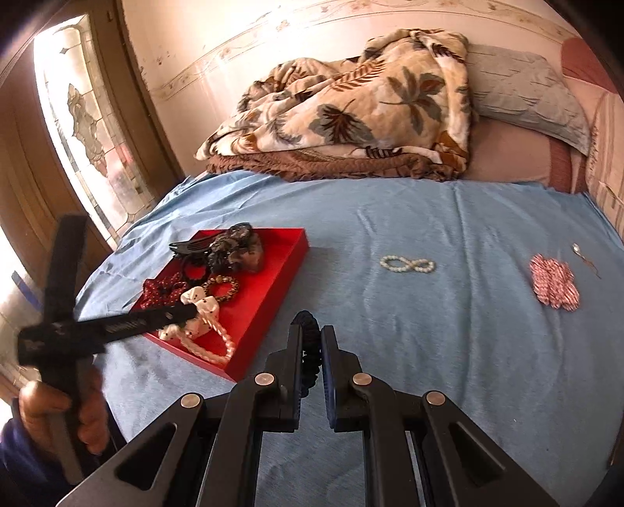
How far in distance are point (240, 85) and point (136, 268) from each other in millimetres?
846

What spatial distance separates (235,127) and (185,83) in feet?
2.060

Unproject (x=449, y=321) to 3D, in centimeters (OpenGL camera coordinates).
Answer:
(15.7, -5.6, -22.8)

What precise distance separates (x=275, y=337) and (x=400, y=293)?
6.26 inches

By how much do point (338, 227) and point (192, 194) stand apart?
54.8 cm

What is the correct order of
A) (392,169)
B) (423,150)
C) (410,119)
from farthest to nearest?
(392,169) > (423,150) > (410,119)

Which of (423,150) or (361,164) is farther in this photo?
(361,164)

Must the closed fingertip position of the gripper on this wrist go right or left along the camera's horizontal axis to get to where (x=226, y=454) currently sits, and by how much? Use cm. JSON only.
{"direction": "left", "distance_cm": 2.1}

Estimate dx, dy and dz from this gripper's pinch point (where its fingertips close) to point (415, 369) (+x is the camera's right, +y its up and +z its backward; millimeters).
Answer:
(104, -60, -74)

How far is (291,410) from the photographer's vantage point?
67 millimetres

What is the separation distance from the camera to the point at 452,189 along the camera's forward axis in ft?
1.351

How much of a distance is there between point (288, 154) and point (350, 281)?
43.7cm

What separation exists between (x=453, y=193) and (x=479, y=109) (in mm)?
217

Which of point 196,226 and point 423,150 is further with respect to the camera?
point 196,226

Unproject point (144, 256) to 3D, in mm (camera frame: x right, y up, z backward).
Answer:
(-416, 34, -509)

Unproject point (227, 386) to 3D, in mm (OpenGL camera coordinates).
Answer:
(-88, -127, -229)

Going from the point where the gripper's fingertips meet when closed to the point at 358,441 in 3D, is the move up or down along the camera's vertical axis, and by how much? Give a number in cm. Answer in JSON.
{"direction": "down", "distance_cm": 11.0}

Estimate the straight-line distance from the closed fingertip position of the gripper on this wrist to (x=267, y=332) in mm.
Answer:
162

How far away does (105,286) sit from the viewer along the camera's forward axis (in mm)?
461

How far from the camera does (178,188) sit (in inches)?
31.18

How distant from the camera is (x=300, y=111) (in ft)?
1.655

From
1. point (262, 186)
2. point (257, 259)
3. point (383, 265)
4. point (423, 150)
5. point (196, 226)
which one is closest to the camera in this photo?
point (383, 265)

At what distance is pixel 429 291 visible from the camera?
26.5cm

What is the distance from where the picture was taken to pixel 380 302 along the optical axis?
10.76 inches

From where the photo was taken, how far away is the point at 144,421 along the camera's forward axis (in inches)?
7.97

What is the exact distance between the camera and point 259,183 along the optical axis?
0.611 meters

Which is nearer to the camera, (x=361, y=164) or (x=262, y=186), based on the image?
(x=361, y=164)
